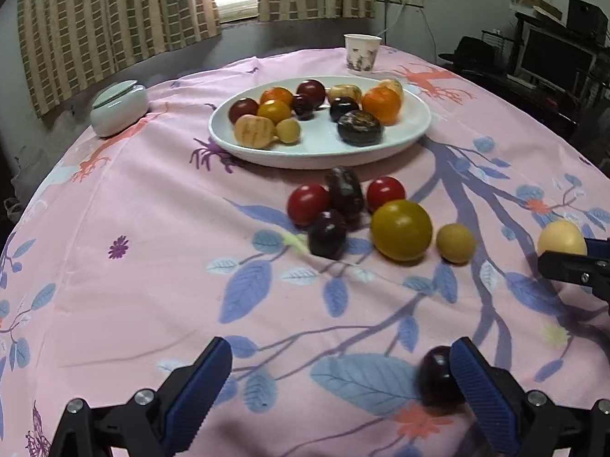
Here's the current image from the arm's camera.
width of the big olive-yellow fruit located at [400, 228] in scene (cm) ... 3.9
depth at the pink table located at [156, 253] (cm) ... 18.9
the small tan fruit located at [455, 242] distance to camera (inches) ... 6.7
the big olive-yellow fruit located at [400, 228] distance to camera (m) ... 0.165
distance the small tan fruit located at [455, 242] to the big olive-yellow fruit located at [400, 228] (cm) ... 3.9
